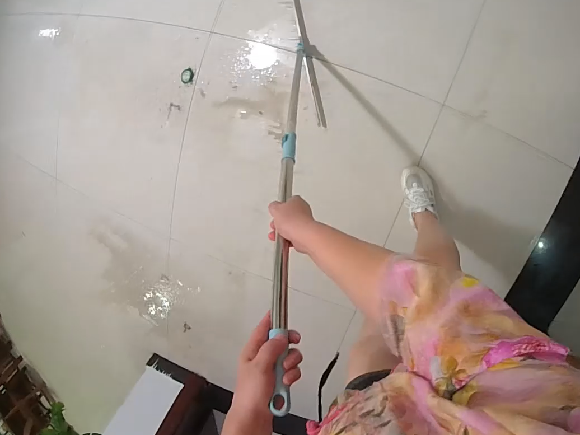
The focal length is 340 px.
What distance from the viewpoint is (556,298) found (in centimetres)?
98.3

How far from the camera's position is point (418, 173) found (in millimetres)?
976

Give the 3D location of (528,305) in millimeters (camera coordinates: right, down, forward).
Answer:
(879, 340, 1029)

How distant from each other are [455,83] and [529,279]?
29.55 inches

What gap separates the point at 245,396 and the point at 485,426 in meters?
0.286

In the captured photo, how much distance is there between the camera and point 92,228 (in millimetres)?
1472

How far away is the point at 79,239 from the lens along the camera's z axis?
157.1 centimetres

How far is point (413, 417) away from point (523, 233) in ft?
3.386

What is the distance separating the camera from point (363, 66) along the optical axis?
0.948 m

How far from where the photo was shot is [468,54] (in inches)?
32.88

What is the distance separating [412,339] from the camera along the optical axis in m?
0.243

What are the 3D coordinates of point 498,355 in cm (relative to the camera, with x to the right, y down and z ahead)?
(12.2, 8.5, 16.6)

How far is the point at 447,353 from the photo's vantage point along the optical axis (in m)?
0.192

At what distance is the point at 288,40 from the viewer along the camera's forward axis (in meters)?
0.972

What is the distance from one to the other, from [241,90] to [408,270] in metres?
0.959

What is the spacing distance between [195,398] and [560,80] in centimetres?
199.1

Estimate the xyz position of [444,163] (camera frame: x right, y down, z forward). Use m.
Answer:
(0.468, -0.168, 0.968)

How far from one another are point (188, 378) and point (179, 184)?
3.383 feet
